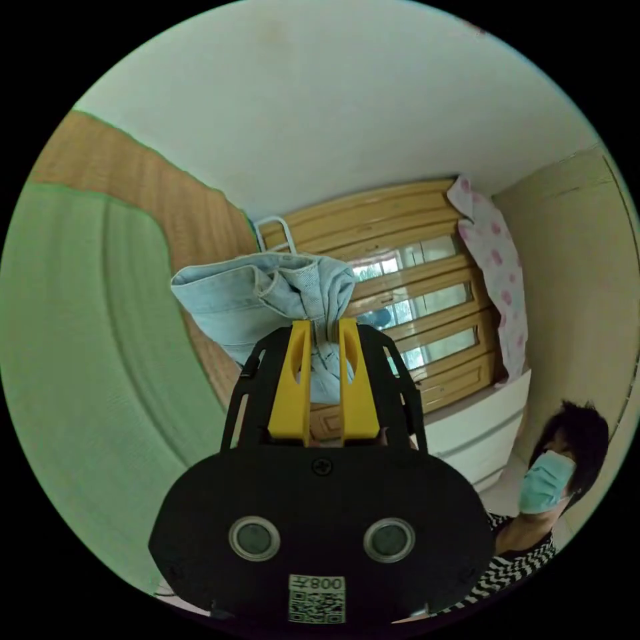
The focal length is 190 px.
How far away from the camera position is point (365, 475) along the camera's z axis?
1.72 inches
